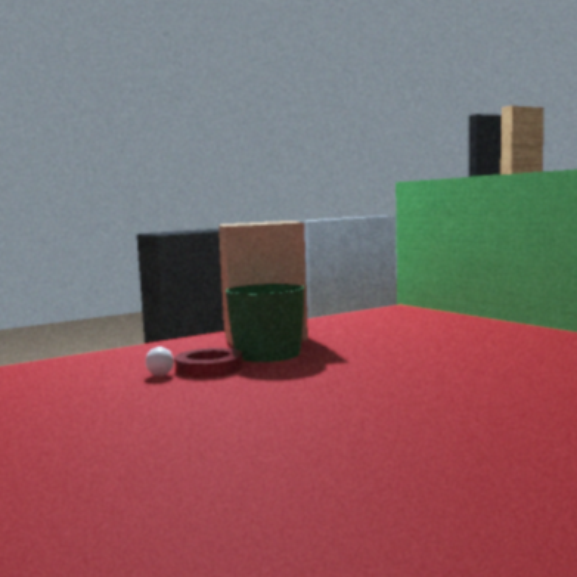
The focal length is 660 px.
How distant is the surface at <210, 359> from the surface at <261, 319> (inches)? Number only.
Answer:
4.7
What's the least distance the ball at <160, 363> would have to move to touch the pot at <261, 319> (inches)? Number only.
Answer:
5.1
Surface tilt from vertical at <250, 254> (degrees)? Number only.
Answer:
0
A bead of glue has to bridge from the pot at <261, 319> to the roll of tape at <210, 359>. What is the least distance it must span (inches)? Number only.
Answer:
0.5
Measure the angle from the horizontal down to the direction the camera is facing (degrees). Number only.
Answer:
7
